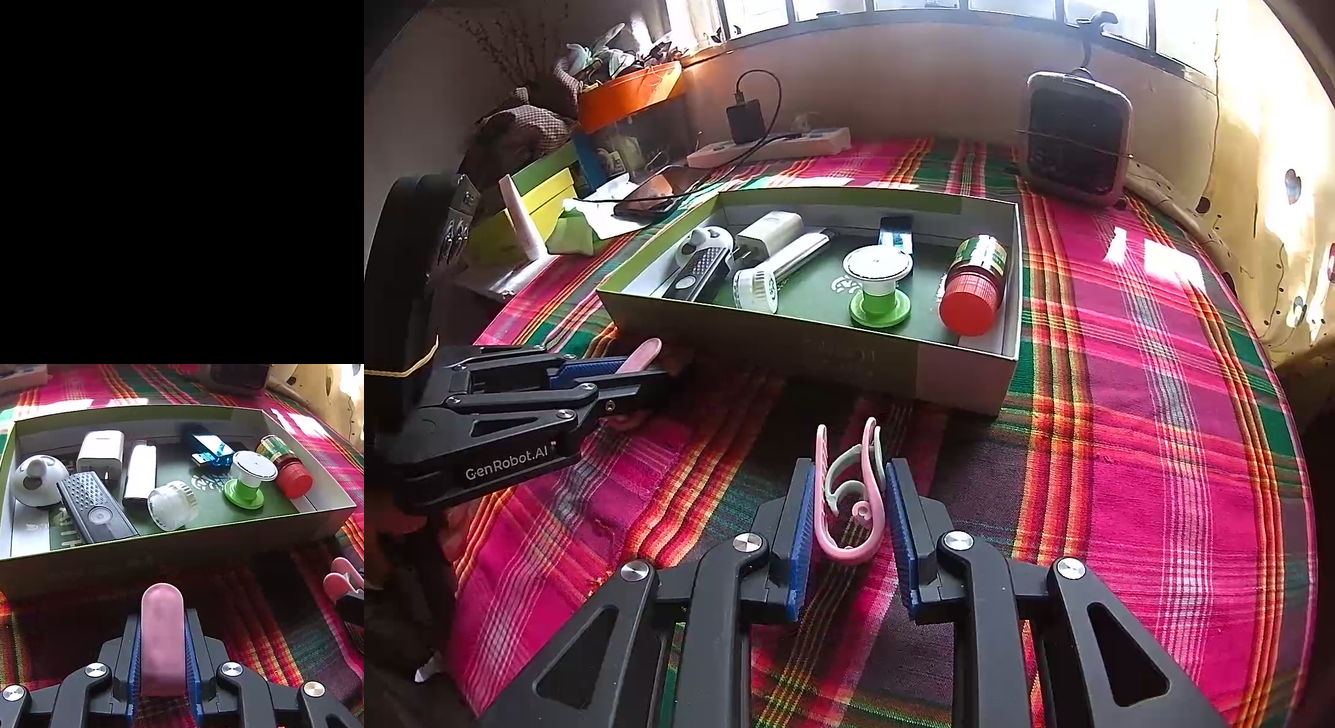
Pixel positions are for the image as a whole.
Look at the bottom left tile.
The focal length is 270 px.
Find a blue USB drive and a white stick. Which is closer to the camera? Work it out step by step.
Blue USB drive: pixel (211, 448), depth ≈ 21.3 cm
White stick: pixel (140, 476), depth ≈ 18.5 cm
Comparison: 18.5 < 21.3
Answer: white stick
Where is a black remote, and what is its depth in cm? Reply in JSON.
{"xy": [94, 509], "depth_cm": 14.3}
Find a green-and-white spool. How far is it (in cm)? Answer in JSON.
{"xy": [248, 481], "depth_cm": 18.0}
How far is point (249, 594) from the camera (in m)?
0.150
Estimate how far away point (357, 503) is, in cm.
23.0
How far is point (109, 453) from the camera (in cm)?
18.4
